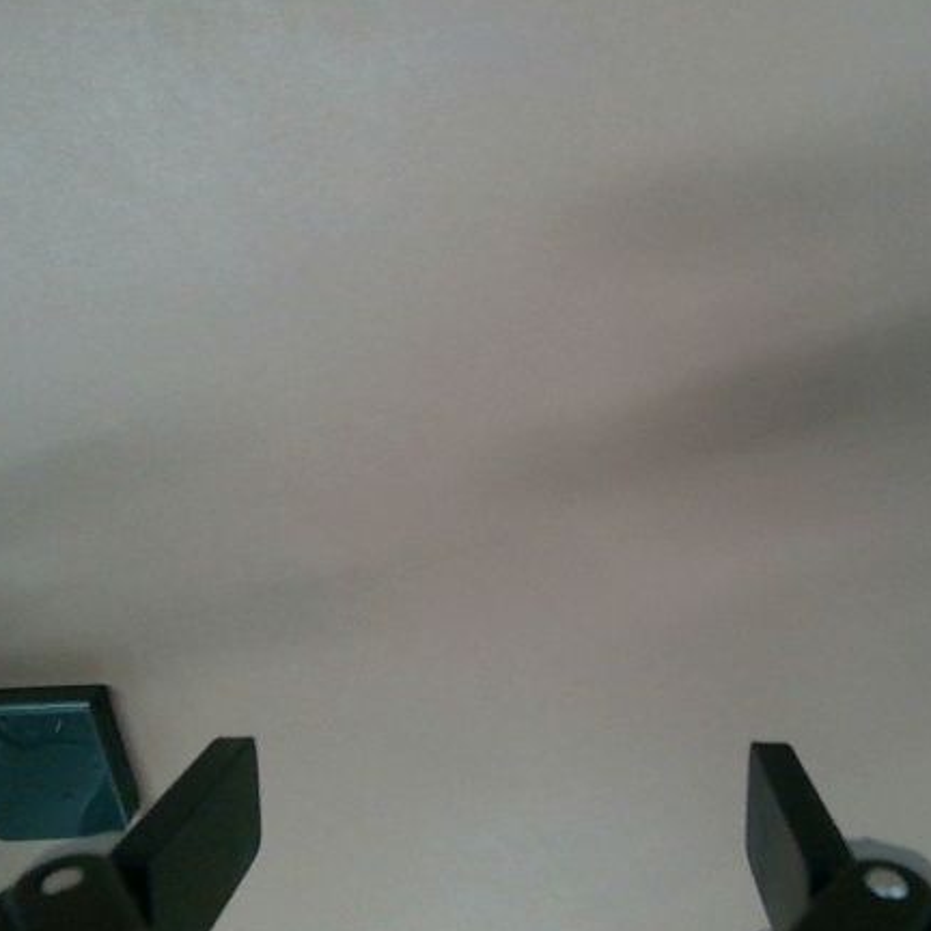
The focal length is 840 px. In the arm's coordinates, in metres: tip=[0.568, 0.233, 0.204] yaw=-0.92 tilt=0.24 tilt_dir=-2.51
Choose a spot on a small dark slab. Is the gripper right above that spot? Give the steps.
Small dark slab: at (39, 759)
Going straight down, the gripper lands at: (537, 429)
Gap right in the image ~ -0.248 m
Gap up in the image ~ -0.163 m
Image right, in the arm's axes = (cos(yaw), sin(yaw)) = (cos(-0.92), sin(-0.92)) = (0.606, -0.796)
Image up, in the arm's axes = (-sin(yaw), cos(yaw)) = (0.796, 0.606)
Move = gap right * image right + gap up * image up = -0.248 * (0.606, -0.796) + (-0.163) * (0.796, 0.606) = (-0.280, 0.099) m
New position = tip + move = (0.568, 0.233) + (-0.280, 0.099) = (0.288, 0.332) m
Length of the move = sqrt((-0.280)**2 + 0.099**2) = 0.297 m
Lined up (within 0.02 m)? 0.297 >= 0.02, so no
